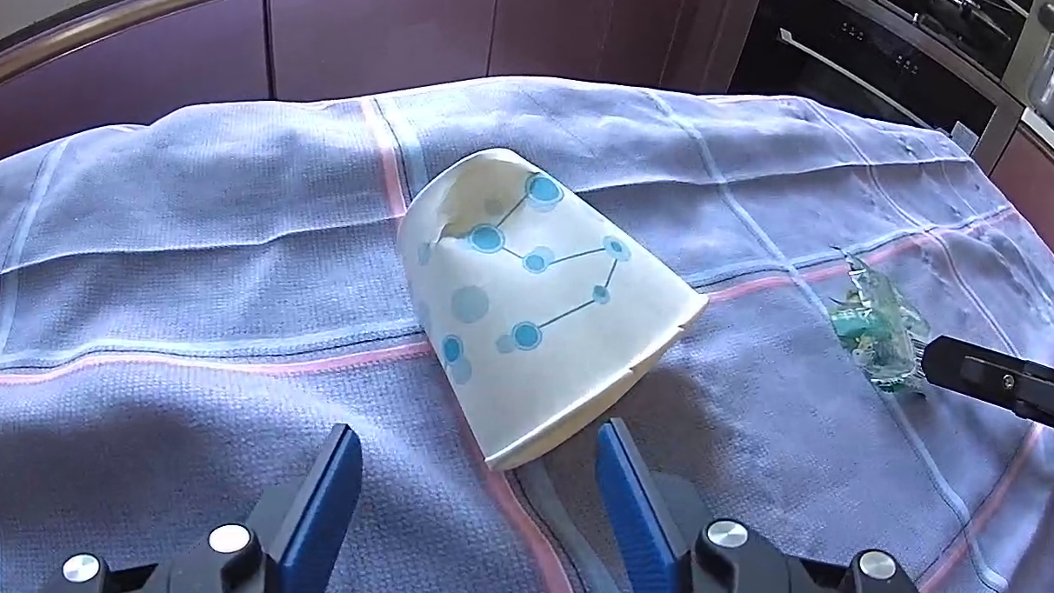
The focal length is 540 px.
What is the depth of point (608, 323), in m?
0.136
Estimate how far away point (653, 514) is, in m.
0.083
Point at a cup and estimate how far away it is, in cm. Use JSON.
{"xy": [543, 309], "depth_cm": 13.7}
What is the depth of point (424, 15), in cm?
58.4
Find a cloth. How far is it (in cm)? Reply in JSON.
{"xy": [117, 333], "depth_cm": 14.6}
